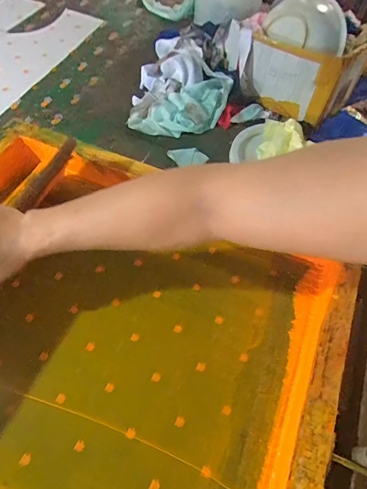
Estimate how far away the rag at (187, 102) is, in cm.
69.9
